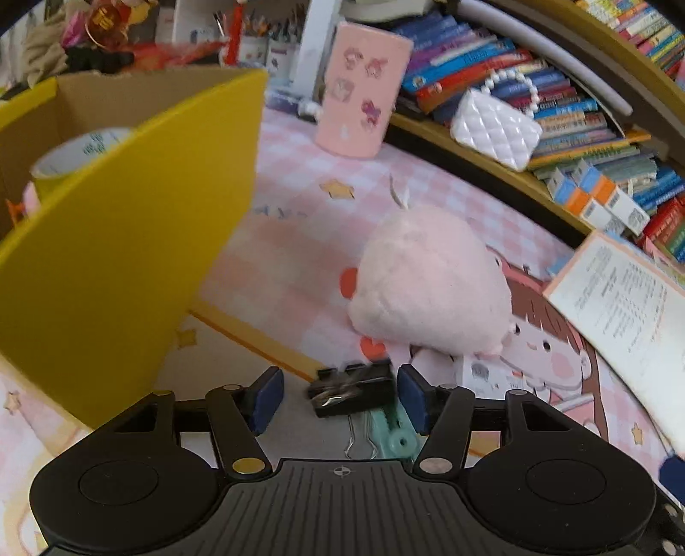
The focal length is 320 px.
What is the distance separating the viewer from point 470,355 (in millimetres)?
187

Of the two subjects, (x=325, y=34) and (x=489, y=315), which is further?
(x=325, y=34)

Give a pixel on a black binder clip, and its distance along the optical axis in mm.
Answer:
(350, 391), 148 mm

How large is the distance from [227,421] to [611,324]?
35.6cm

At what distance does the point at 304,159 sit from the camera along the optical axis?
333 mm

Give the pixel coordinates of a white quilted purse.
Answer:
[494,128]

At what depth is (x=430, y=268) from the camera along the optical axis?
14.4 centimetres

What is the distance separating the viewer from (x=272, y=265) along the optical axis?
0.720 ft

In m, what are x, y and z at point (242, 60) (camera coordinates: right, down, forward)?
(-0.225, -0.519, 0.537)

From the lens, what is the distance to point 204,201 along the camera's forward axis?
0.16 m

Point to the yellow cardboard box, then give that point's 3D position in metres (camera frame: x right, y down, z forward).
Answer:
[120,257], at (-0.081, -0.014, 0.094)

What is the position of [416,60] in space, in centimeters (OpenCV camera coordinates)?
(11.3, -37.0, 39.3)

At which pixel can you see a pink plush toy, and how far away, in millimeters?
[427,291], 144 millimeters

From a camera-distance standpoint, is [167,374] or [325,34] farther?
[325,34]

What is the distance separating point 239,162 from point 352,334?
13.5cm

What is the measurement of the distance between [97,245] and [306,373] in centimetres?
12.6

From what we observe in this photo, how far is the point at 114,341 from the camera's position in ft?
0.33

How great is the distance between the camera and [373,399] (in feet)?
0.49

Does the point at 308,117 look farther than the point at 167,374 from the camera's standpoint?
Yes

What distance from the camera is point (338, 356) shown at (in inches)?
7.32

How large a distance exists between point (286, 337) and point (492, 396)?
13.1 cm
